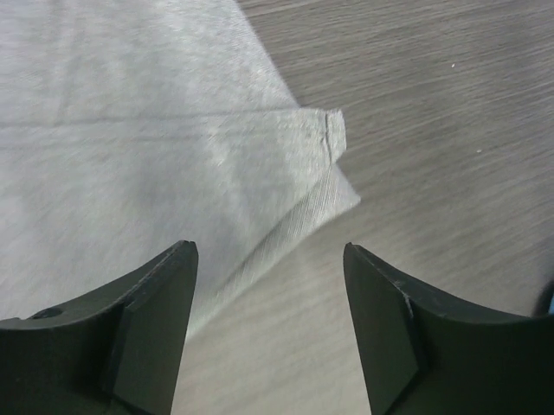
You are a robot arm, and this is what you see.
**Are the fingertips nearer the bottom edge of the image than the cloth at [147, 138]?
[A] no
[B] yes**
[B] yes

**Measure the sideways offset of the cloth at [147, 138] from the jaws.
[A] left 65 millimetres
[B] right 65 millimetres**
[A] left 65 millimetres

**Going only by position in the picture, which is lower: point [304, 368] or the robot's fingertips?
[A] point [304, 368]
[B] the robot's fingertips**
[A] point [304, 368]

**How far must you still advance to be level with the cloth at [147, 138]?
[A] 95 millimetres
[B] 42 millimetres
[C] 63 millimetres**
[C] 63 millimetres

